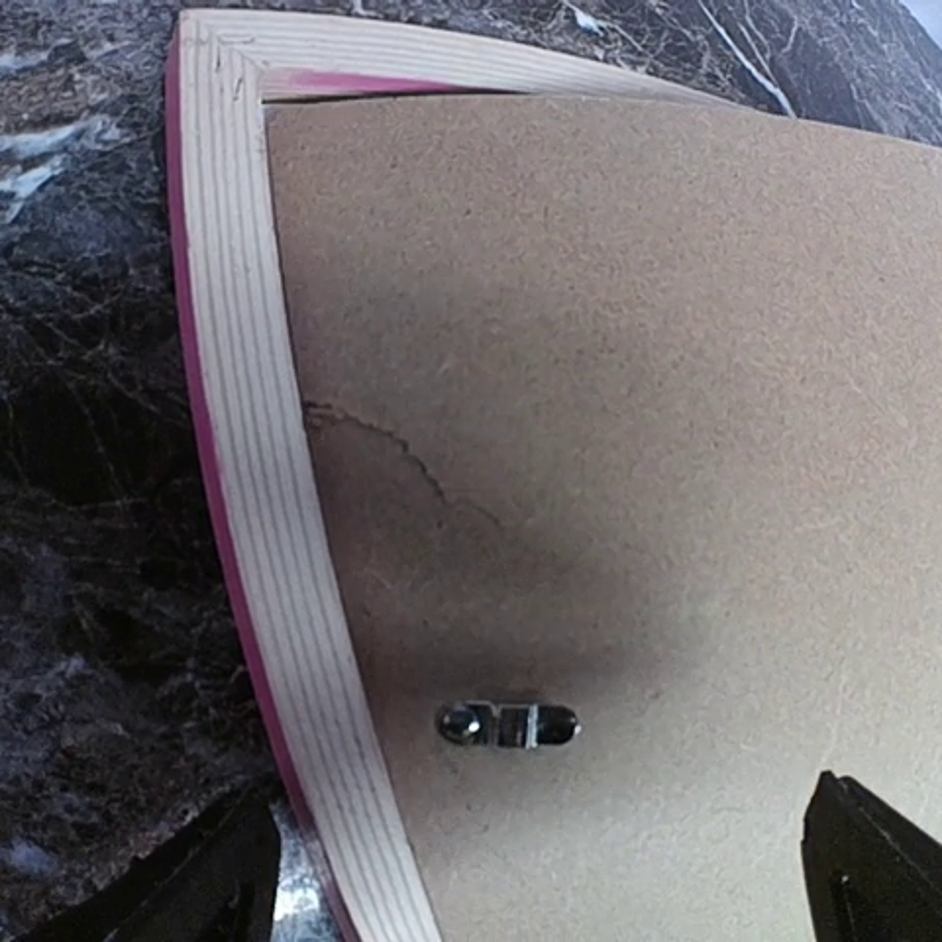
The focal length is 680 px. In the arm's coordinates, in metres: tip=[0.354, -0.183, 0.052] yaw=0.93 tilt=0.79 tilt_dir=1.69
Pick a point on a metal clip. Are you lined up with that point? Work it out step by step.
Metal clip: at (471, 721)
Going straight down, the gripper lands at: (464, 787)
Error right in the image ≈ 0.002 m
Error up in the image ≈ 0.013 m
Image right, in the arm's axes = (cos(yaw), sin(yaw)) = (cos(0.93), sin(0.93)) = (0.598, 0.802)
Image up, in the arm's axes = (-sin(yaw), cos(yaw)) = (-0.802, 0.598)
Move = error right × image right + error up × image up = 0.002 × (0.598, 0.802) + 0.013 × (-0.802, 0.598) = (-0.009, 0.009) m
Target = tip + move = (0.354, -0.183) + (-0.009, 0.009) = (0.345, -0.174) m
Distance to move = √((-0.009)² + 0.009²) = 0.013 m
Lined up (within 0.02 m)? 0.013 < 0.02, so yes
